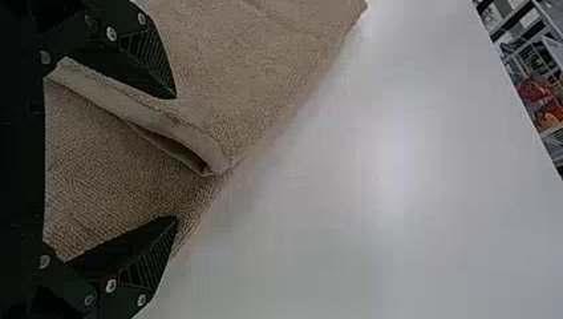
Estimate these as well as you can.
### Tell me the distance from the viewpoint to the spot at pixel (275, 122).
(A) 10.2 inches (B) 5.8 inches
A

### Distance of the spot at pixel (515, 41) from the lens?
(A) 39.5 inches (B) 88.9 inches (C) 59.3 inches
B

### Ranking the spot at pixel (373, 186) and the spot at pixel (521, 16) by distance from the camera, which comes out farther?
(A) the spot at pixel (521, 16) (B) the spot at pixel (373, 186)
A

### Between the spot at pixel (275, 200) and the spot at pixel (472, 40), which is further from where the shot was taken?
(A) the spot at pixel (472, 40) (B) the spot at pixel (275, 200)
A

